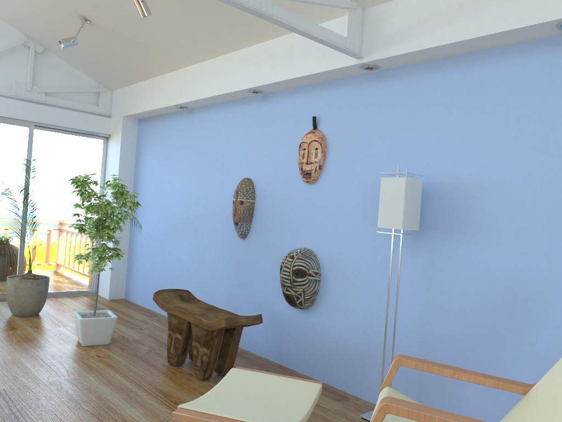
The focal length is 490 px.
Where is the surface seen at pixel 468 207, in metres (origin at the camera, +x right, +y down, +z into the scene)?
(1.07, -0.02, 2.77)

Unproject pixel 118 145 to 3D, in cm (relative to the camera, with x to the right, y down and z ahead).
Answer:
(-195, -78, 586)

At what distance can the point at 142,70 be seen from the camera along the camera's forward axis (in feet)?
17.1

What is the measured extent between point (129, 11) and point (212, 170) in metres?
1.56

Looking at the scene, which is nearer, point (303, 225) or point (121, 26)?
point (303, 225)

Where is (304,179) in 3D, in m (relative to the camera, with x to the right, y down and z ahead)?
(0.18, -0.24, 3.71)

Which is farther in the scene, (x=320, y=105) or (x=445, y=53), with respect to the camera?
(x=320, y=105)

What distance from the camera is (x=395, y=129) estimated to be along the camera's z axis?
10.4 feet

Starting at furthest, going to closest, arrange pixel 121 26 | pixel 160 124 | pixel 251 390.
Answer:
1. pixel 160 124
2. pixel 121 26
3. pixel 251 390

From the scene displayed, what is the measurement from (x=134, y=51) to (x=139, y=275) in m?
2.49

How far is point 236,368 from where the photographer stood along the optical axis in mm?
2378

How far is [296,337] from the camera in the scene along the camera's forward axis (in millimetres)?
3730

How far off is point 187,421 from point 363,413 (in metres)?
1.54

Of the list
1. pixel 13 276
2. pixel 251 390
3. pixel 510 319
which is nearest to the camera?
pixel 251 390

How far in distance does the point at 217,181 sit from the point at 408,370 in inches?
98.5

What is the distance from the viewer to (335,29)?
335 cm

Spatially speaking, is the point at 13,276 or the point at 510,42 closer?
the point at 510,42

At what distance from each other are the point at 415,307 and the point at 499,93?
4.37 feet

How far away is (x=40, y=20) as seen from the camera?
4953 millimetres

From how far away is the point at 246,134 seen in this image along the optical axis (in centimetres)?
435

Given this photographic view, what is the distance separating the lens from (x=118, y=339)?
4.18 metres

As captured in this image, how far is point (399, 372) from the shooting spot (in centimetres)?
304

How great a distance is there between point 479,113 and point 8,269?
16.7ft
